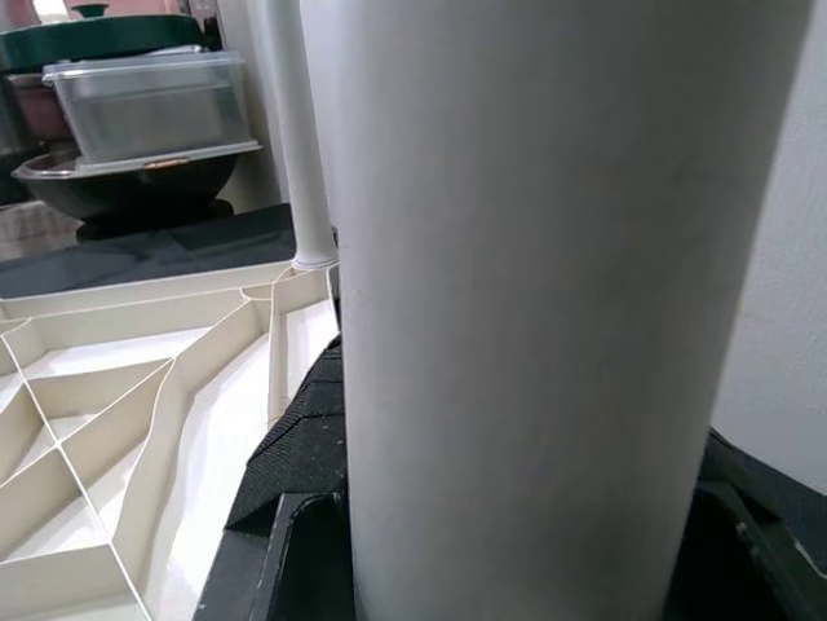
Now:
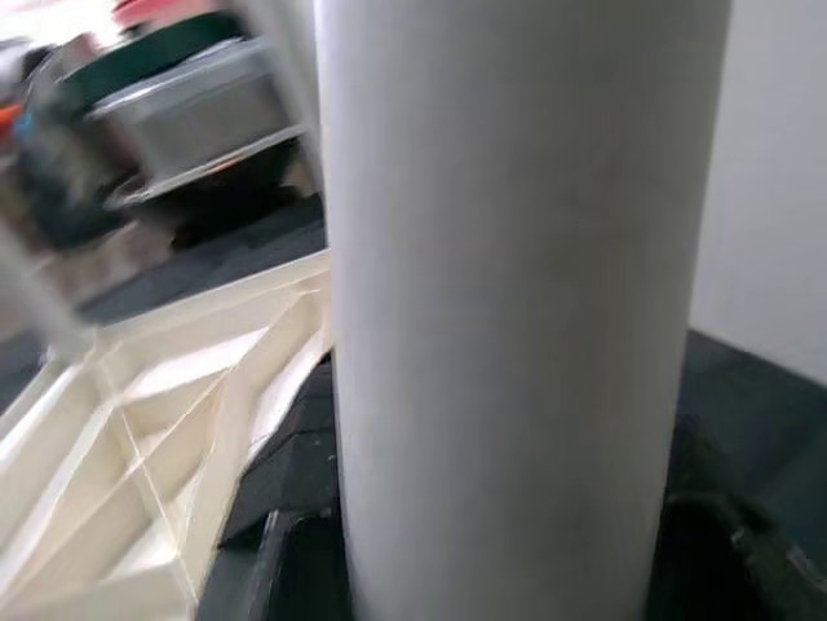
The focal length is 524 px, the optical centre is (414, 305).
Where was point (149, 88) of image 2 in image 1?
[94, 69]
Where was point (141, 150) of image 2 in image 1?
[70, 129]
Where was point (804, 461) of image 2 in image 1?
hidden
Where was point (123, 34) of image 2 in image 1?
[70, 11]
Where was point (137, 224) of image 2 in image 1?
[41, 204]
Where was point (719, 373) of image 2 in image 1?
hidden
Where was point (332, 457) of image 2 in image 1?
on the gripper
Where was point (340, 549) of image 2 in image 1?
on the gripper
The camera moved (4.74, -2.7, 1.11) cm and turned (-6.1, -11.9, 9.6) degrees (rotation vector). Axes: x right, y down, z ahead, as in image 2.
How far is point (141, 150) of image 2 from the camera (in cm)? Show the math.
Match in image 1: (70, 129)
Lens distortion: small
With the camera's turn undone = (70, 129) rotated by (6.1, 11.9, -9.6) degrees = (174, 136)
Disparity in x = 174 - 141 = 33 px
Pixels from centre = 174 - 414 = -240 px
Depth = (focal length * move right - pixels from centre * move ahead) / disparity = (524 * 4.74 - (-240) * 1.11) / 33 = (2483.76 - (-266.4)) / 33 = 2750.16 / 33 = 83.3 cm
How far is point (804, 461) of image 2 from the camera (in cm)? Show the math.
Match in image 1: hidden, so can't triangulate
Depth by eye ~ 22.5 cm
